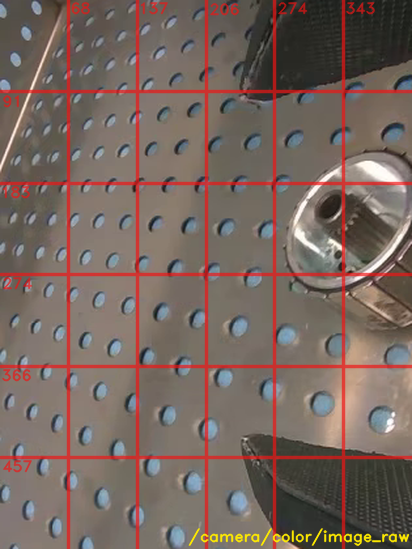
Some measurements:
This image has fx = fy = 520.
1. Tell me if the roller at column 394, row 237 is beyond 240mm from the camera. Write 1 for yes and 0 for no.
0
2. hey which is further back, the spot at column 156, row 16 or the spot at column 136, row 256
the spot at column 156, row 16
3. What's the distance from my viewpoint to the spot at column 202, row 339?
roughly 190mm
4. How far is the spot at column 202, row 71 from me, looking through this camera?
roughly 246mm
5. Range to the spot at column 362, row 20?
roughly 81mm
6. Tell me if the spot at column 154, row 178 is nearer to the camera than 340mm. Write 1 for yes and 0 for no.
1
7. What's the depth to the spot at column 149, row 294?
roughly 212mm
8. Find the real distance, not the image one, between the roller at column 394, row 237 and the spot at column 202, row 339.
roughly 87mm
